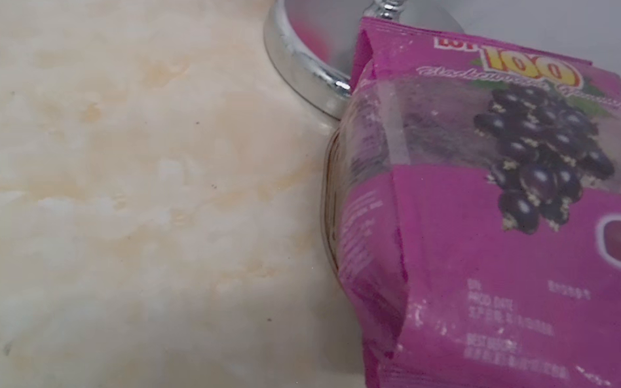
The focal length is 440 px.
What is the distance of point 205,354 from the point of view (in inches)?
6.54

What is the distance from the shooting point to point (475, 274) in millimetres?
153

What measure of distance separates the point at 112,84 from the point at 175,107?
3.6cm

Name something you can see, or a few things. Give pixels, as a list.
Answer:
- chrome glass stand (310, 42)

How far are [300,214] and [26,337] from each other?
12.4 centimetres

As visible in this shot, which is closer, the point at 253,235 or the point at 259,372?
the point at 259,372

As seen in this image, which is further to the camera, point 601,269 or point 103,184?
point 103,184

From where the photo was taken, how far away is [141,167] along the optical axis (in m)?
0.198

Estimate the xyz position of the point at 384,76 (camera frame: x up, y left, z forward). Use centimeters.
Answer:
(4.9, -3.2, 20.4)

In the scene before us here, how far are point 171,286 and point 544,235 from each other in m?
0.135

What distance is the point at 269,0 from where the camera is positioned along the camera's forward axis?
0.301m

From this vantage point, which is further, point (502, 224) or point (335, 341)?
point (335, 341)

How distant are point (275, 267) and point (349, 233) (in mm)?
42

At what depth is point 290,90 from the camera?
260mm

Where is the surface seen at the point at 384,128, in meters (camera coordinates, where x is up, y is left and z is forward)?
(0.025, -0.028, 0.185)

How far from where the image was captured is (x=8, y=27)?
0.214 m

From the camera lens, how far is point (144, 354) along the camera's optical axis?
0.157 meters

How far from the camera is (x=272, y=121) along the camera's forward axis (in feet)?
0.793
